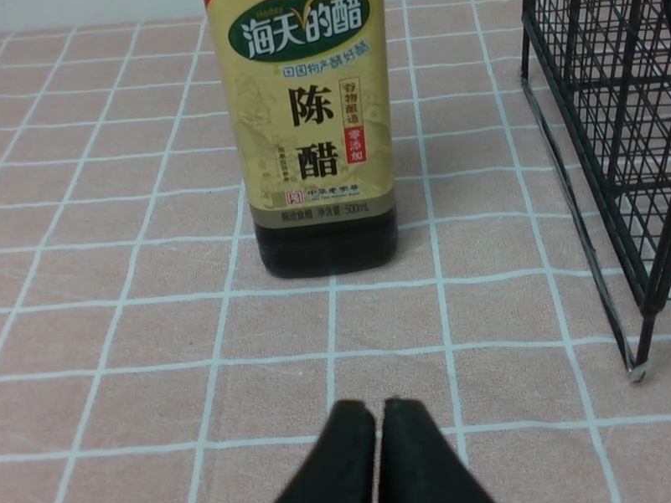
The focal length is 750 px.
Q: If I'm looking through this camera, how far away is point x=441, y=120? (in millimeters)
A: Around 438 mm.
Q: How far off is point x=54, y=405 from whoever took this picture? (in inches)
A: It's about 12.1 in away.
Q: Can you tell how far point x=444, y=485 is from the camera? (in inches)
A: That's 3.4 in.
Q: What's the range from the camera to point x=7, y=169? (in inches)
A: Estimated at 17.4 in.
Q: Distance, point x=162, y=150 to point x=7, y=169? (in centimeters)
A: About 8.8 cm.
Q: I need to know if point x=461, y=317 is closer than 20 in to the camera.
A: Yes.
